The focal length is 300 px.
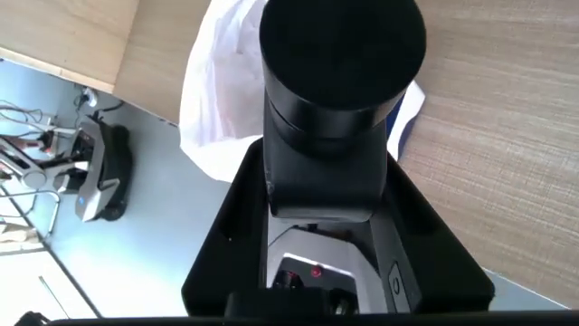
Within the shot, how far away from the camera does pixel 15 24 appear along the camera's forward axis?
57.0cm

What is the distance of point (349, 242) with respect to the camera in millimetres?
924

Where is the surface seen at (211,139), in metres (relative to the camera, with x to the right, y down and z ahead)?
(-0.127, -0.032, 0.477)

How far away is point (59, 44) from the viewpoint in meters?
0.63

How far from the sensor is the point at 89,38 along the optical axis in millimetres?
667

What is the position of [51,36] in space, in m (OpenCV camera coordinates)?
(-0.505, -0.260, 0.615)

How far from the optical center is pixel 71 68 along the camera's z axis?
660mm

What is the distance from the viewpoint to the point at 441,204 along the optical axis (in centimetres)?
32.6

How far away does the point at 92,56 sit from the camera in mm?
685

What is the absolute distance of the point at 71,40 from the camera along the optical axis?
2.110ft

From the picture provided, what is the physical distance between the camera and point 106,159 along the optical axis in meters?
1.77

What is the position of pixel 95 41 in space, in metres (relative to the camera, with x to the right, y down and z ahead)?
(-0.452, -0.276, 0.678)
